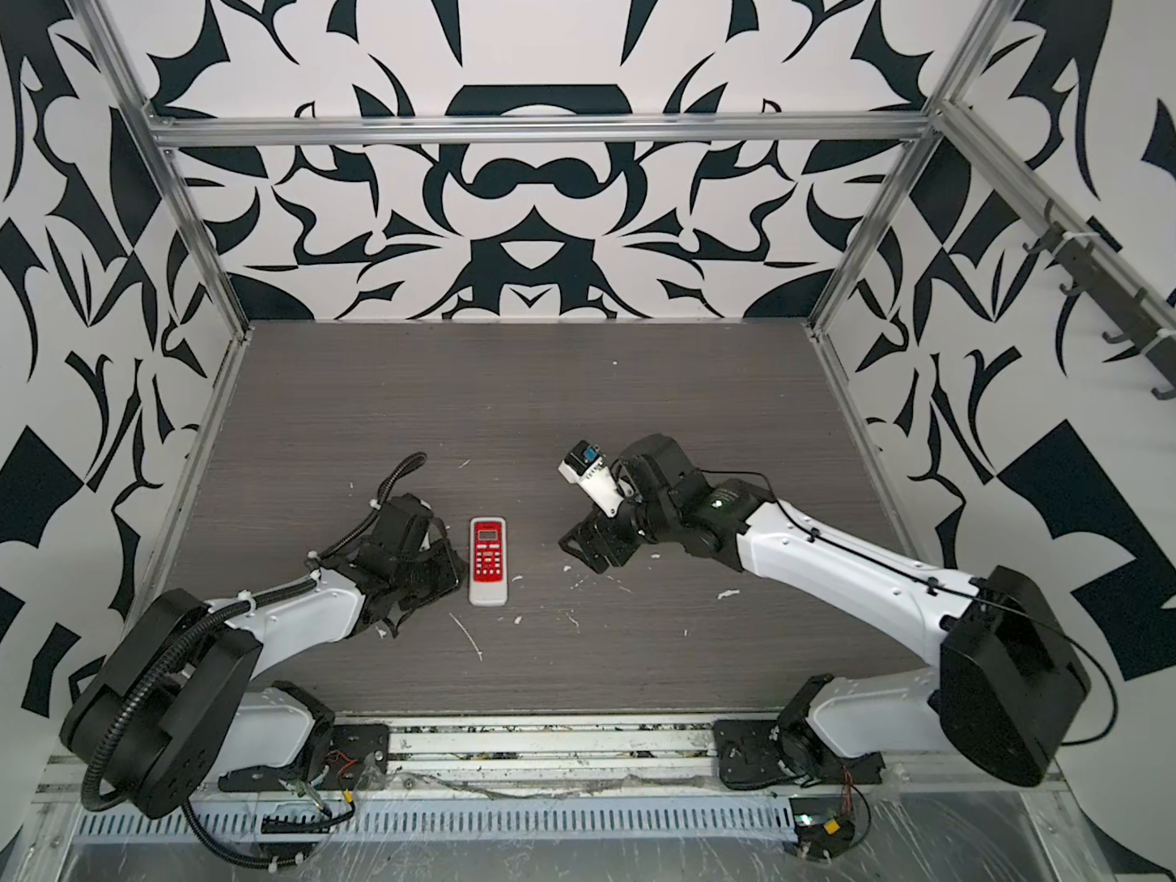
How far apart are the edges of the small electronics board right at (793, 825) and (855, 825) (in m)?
0.069
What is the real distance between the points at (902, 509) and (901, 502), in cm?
1.1
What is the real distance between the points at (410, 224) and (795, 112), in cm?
65.1
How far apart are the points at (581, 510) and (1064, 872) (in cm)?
66.7
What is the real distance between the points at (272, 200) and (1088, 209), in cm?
113.4
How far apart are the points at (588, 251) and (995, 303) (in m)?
0.617
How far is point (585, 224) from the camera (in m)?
1.111
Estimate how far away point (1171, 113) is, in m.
0.624
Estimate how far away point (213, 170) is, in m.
1.010
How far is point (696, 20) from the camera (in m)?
0.847
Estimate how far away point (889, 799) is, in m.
0.723
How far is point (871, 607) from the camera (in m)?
0.497
